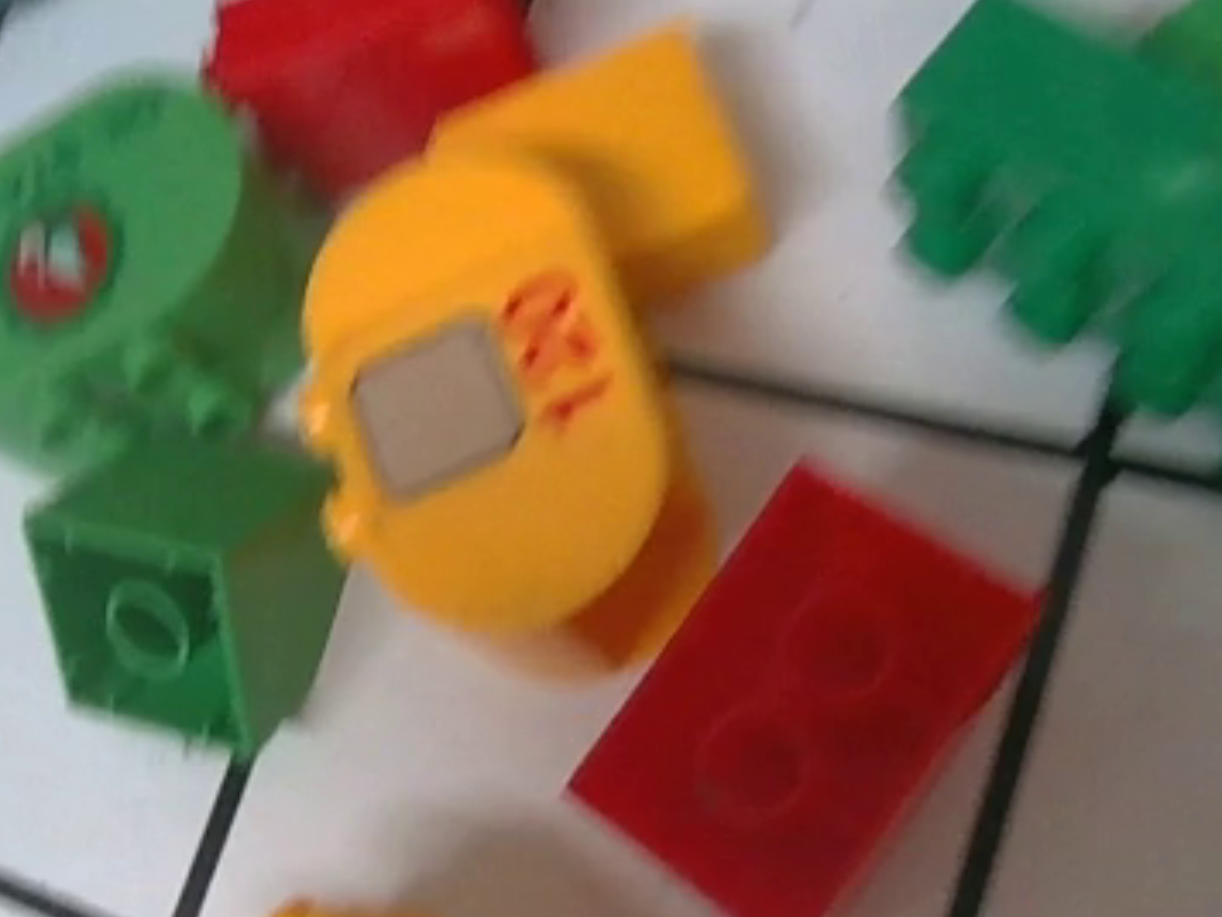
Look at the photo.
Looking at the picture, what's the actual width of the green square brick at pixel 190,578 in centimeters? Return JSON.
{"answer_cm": 4.2}

